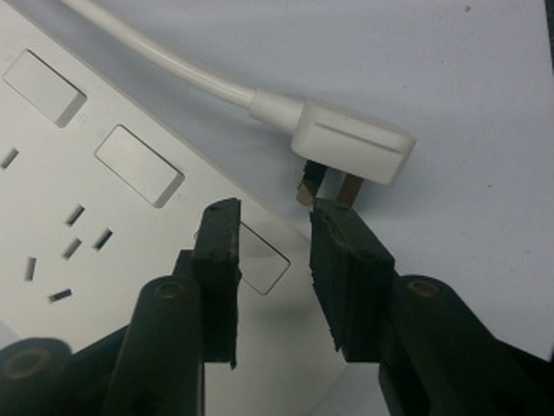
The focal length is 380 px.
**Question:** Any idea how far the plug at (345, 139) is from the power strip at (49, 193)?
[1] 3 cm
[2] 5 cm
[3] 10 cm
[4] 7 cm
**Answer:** 3

